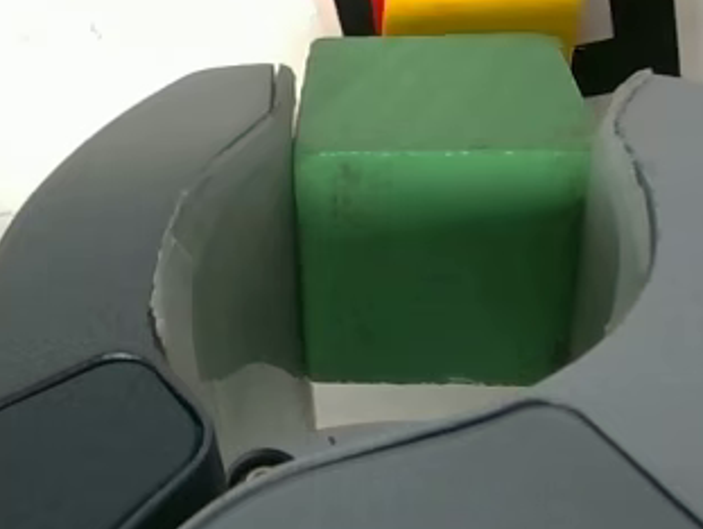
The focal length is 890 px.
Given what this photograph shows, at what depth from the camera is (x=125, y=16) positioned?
269 millimetres

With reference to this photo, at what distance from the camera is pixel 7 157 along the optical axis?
30.3 cm

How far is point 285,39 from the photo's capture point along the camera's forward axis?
271mm

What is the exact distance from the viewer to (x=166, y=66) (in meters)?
0.279

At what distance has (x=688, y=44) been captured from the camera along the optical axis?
0.264 meters

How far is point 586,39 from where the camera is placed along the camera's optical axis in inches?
10.45

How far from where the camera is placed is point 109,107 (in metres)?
0.289

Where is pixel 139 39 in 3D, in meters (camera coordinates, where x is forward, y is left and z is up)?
(0.274, 0.068, 0.072)

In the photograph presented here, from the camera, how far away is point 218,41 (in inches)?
10.74

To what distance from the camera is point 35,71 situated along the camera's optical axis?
0.928ft
